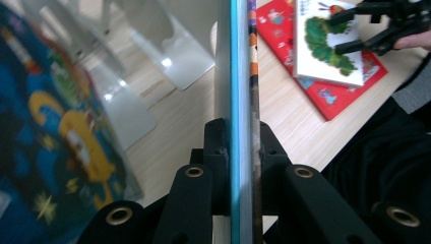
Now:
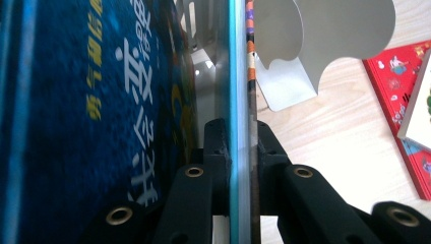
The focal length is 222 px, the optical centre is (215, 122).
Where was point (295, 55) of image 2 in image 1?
[169, 31]
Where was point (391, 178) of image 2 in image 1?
[300, 112]
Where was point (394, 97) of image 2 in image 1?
[281, 44]
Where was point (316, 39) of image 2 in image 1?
[193, 11]
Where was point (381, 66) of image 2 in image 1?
[263, 21]
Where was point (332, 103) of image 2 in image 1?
hidden
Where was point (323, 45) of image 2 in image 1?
[200, 15]
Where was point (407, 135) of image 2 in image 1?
[298, 72]
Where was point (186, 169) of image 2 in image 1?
on the gripper
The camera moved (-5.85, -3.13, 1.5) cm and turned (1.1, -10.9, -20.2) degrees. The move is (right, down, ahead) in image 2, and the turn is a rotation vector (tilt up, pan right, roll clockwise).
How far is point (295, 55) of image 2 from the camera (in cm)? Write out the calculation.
Match in image 1: (169, 31)
Lens distortion: small
Corrected for the turn = (169, 31) rotated by (-1.1, 10.9, 20.2) degrees = (244, 34)
Disparity in x = 244 - 295 = -51 px
Pixels from centre = 244 - 215 = 29 px
Depth = (focal length · move right - pixels from centre · move ahead) / disparity = (222 · (-5.85) - 29 · 1.5) / (-51) = (-1298.7 - 43.5) / (-51) = -1342.2 / (-51) = 26.3 cm
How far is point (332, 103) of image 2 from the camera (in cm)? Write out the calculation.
Match in image 1: hidden, so can't triangulate
Depth by eye ≈ 36.3 cm
